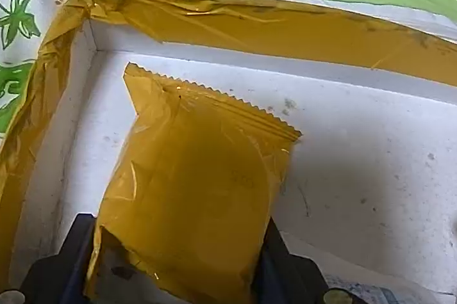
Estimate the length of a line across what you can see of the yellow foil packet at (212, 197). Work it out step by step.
Actual span: about 4.4 cm
Opposite edges: (112, 175), (270, 211)
Apparent span = sqrt((270 - 112)^2 + (211 - 175)^2) = 162 px
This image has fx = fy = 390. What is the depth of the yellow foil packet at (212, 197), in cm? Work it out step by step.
Depth = focal length * actual span / apparent span = 390 * 4.4 / 162 = 10.6 cm
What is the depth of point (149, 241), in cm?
9.0
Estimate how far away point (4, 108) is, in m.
0.147
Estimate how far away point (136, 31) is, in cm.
14.6
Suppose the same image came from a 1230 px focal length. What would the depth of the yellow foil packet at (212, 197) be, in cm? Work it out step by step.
Depth = focal length * actual span / apparent span = 1230 * 4.4 / 162 = 33.4 cm
